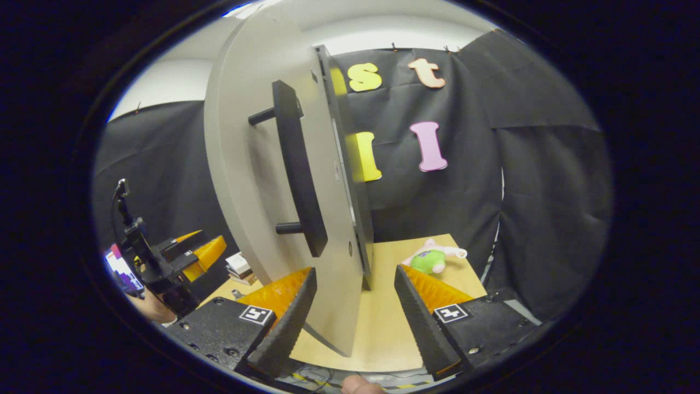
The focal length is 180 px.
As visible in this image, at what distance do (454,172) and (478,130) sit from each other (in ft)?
1.024

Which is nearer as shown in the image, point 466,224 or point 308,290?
point 308,290

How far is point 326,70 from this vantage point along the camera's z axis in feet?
1.095

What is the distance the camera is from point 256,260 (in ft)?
0.337

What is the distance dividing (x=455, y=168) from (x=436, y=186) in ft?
0.482

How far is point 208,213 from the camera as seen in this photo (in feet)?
2.529

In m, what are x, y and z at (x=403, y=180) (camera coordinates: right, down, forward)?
(0.262, -0.116, 0.853)

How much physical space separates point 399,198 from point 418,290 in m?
0.813

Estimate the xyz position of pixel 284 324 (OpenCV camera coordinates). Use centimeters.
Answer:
(-3.3, 6.9, 6.0)

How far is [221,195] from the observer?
0.290ft

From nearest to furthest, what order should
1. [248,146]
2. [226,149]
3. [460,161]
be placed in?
[226,149]
[248,146]
[460,161]

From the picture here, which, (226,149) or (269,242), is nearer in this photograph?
(226,149)

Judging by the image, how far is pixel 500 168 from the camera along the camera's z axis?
2.259ft

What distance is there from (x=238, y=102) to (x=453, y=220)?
996mm

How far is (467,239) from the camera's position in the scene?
0.832 metres

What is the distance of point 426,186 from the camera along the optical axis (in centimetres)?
83.1

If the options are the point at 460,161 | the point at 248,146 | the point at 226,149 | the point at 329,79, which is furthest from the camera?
the point at 460,161

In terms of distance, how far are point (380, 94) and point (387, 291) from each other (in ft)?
3.345

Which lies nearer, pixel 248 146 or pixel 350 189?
pixel 248 146

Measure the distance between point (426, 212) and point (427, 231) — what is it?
12.5 centimetres

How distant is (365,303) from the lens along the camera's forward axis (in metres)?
0.470

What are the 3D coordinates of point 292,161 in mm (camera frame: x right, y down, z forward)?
(-40, -30, 110)

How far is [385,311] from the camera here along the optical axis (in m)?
0.417
